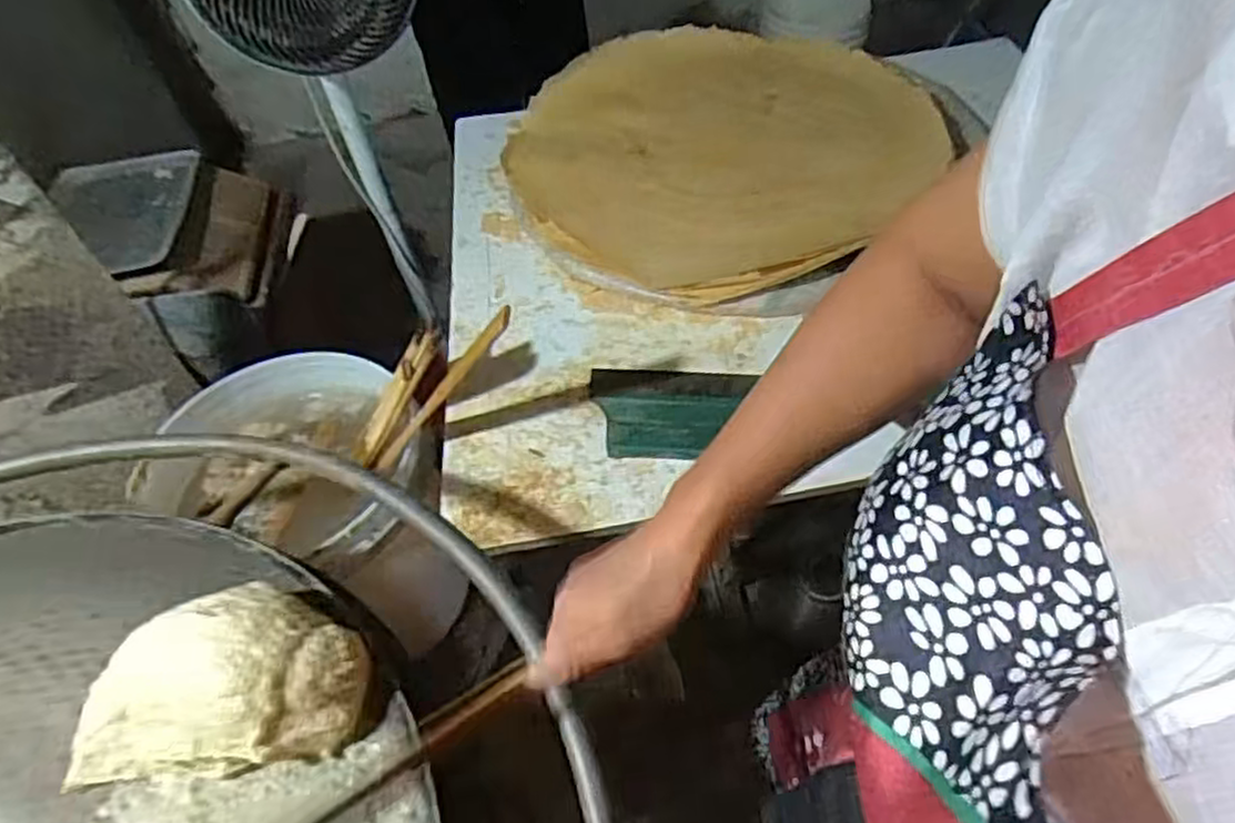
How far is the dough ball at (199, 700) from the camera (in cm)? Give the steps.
Endpoints: (76, 726), (374, 663)
True size ≈ 17.5 cm
Size in pixels = sqrt((374 - 76)^2 + (726 - 663)^2) = 305 px
Focal length ≈ 780 px
Depth = focal length * true size / size in pixels = 780 * 17.5 / 305 = 44.8 cm
